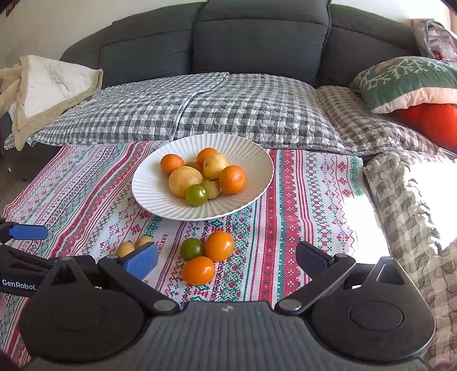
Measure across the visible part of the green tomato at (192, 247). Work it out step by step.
Physical size ≈ 2.9 cm
Opposite edges: (180, 251), (204, 244)
Apparent size = √((204 − 180)² + (251 − 244)²) = 25 px
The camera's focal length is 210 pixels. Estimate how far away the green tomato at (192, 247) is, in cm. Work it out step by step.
Distance from the camera = focal length × physical size / apparent size = 210 × 2.9 / 25 = 24.4 cm
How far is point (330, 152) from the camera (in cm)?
34.7
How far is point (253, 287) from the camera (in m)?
0.208
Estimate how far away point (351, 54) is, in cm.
59.5
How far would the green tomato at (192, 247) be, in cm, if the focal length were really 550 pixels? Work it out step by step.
Distance from the camera = focal length × physical size / apparent size = 550 × 2.9 / 25 = 63.8 cm
